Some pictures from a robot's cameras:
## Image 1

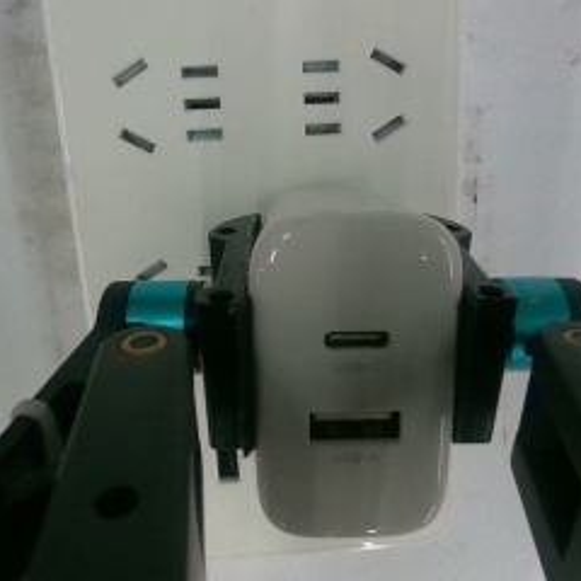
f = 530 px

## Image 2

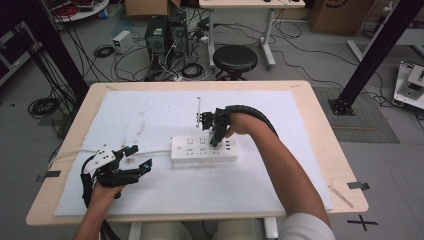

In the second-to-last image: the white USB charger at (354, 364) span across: 3.2 cm.
